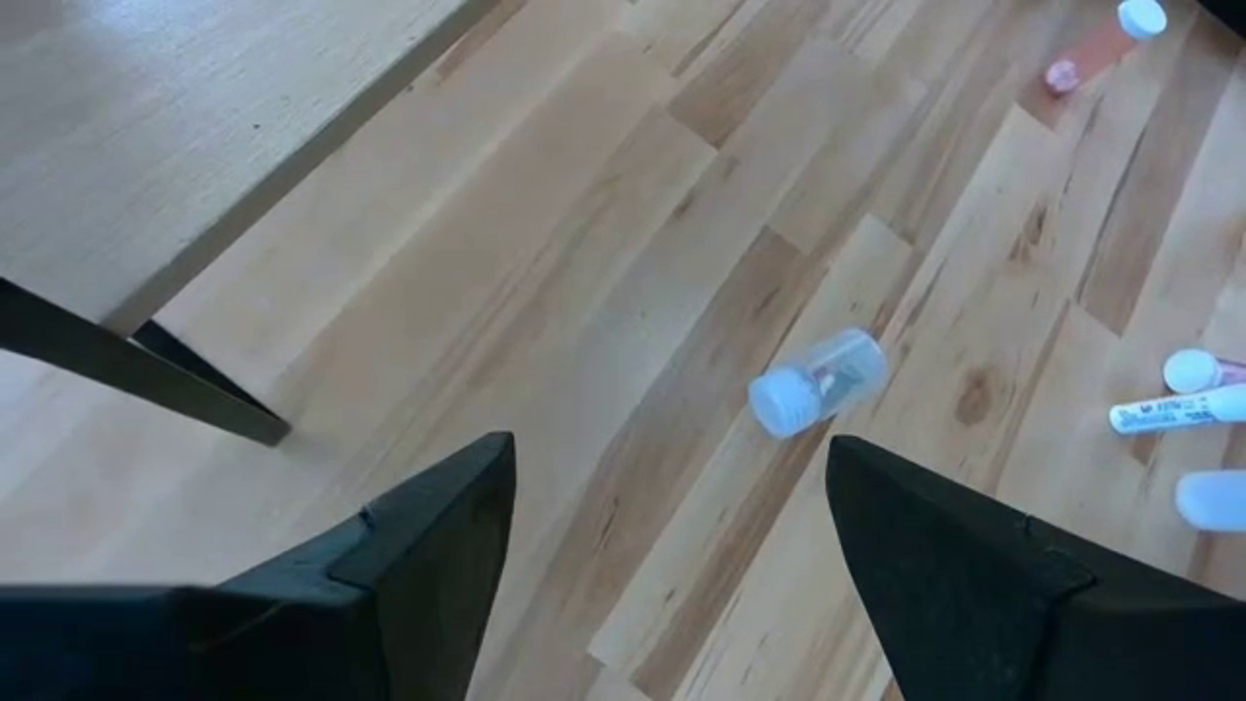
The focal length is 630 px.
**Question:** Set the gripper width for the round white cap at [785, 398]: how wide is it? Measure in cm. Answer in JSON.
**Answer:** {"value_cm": 3.1}

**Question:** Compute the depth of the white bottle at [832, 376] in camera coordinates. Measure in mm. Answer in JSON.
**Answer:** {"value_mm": 302}

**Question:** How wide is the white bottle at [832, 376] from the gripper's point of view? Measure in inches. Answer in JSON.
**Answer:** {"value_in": 1.3}

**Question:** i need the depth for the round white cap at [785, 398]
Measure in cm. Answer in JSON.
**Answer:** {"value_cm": 29.6}

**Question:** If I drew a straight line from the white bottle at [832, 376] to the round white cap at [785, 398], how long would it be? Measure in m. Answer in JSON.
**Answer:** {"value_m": 0.027}

